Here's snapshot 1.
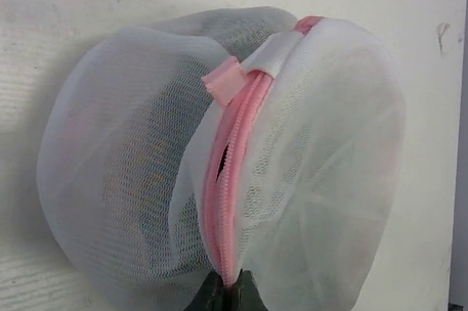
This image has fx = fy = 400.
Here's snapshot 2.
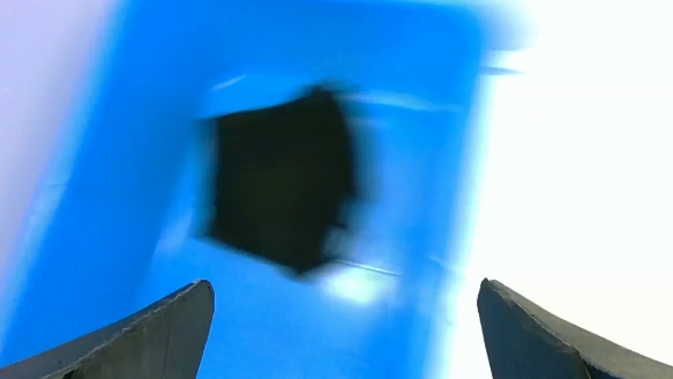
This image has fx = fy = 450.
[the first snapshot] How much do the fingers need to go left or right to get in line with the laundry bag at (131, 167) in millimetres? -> 43 left
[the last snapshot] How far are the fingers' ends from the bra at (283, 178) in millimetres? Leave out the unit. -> 291
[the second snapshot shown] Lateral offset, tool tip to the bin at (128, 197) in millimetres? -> 202 left
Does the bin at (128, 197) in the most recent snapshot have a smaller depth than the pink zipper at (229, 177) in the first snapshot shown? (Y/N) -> N
